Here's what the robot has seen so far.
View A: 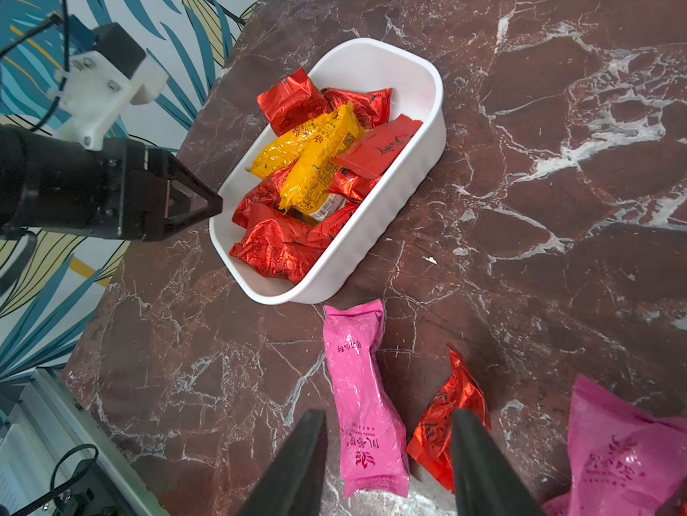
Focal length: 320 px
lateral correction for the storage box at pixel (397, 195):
Right 9 millimetres.
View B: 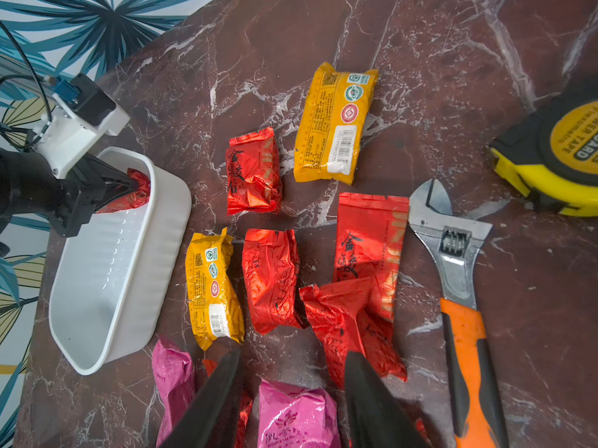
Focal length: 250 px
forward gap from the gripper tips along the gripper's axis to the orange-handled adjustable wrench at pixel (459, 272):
82 millimetres.
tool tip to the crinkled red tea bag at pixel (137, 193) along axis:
272 millimetres.
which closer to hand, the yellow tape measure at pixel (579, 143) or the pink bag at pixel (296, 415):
The pink bag.
